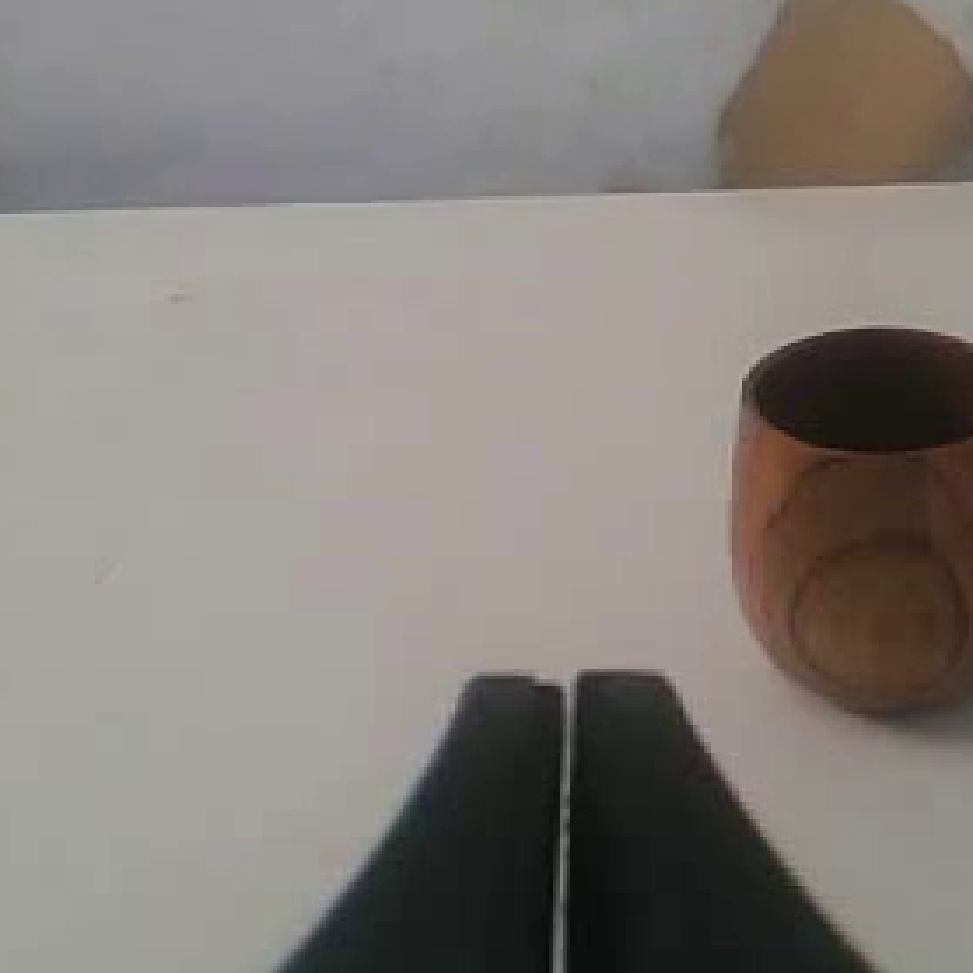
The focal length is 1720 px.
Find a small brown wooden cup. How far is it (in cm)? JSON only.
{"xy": [880, 491], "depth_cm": 38.7}
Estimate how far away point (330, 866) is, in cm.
39.1
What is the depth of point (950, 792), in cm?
39.7
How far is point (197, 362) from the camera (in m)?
0.638
